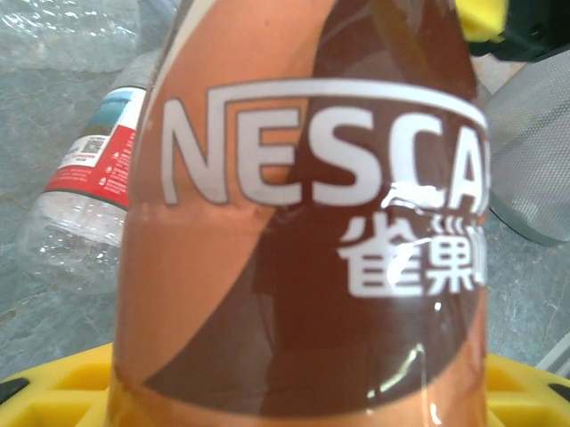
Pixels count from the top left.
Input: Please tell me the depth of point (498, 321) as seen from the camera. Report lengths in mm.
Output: About 350 mm.
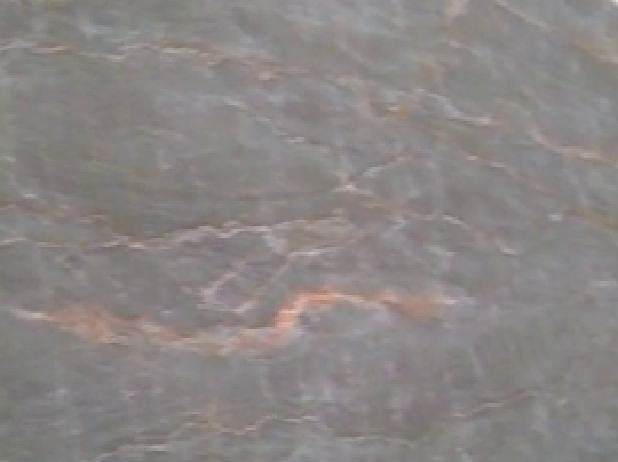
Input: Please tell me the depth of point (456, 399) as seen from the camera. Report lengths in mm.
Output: About 348 mm.
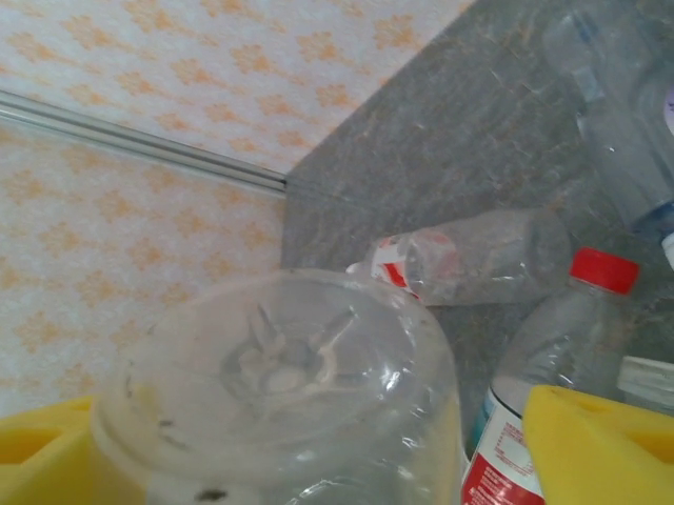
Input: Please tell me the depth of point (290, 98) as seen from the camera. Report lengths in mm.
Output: About 603 mm.
